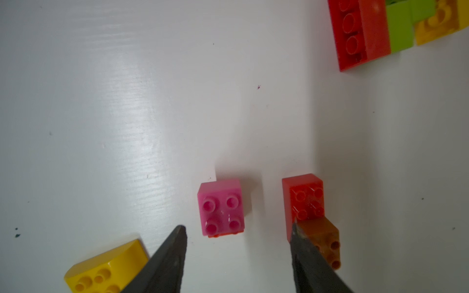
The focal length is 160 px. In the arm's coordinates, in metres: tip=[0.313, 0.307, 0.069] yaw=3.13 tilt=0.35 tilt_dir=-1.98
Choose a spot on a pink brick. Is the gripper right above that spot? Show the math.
Pink brick: pixel (221, 206)
Where the gripper would land: (232, 214)
Offset right in the picture ~ -0.008 m
Offset up in the picture ~ 0.005 m
Picture right, in the arm's axes = (cos(yaw), sin(yaw)) = (cos(3.13), sin(3.13)) = (-1.000, 0.012)
Picture up, in the arm's axes = (-sin(yaw), cos(yaw)) = (-0.012, -1.000)
Move = offset right * picture right + offset up * picture up = -0.008 * (-1.000, 0.012) + 0.005 * (-0.012, -1.000) = (0.008, -0.005) m
Target = tip + move = (0.313, 0.307) + (0.008, -0.005) = (0.321, 0.302) m
Length of the move = sqrt(0.008**2 + (-0.005)**2) = 0.009 m
Lined up (within 0.02 m)? 0.009 < 0.02, so yes
